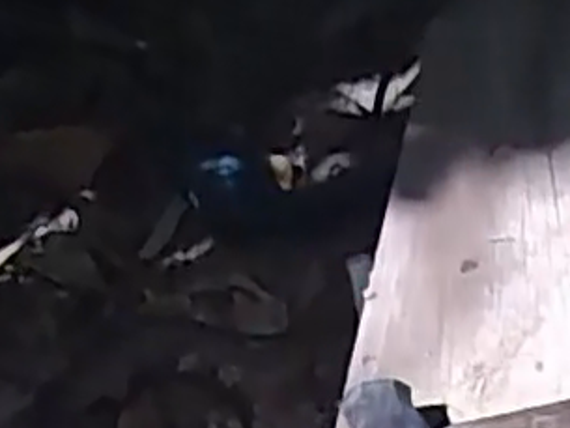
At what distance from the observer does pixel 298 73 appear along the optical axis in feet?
5.966

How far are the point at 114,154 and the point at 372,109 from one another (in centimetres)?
33.0

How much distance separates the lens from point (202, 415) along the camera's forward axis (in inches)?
45.86

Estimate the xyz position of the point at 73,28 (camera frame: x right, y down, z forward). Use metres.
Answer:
(-0.288, -0.252, 1.661)

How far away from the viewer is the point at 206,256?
1.325 metres

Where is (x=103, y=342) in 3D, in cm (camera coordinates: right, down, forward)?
(-18.9, 13.4, 126.3)

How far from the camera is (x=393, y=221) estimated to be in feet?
2.547

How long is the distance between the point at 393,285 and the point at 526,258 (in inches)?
3.31

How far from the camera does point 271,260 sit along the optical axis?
4.283ft

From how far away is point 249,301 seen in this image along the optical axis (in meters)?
1.260

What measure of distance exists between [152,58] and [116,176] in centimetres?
26.3

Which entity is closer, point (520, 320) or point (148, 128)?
point (520, 320)

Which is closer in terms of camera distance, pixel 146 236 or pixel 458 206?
pixel 458 206

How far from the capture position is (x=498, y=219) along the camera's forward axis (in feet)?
2.536

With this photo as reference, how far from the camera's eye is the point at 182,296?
1296mm

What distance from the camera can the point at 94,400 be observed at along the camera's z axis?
3.873 feet

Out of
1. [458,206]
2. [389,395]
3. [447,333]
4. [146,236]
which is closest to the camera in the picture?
[389,395]

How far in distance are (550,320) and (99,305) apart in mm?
682

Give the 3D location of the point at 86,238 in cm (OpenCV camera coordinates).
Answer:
(-22.1, 2.7, 135.4)

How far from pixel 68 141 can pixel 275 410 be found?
0.460 metres

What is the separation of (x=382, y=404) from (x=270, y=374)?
55.6cm

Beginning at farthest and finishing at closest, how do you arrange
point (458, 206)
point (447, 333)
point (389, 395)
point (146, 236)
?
point (146, 236) → point (458, 206) → point (447, 333) → point (389, 395)

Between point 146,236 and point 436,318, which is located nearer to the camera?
point 436,318
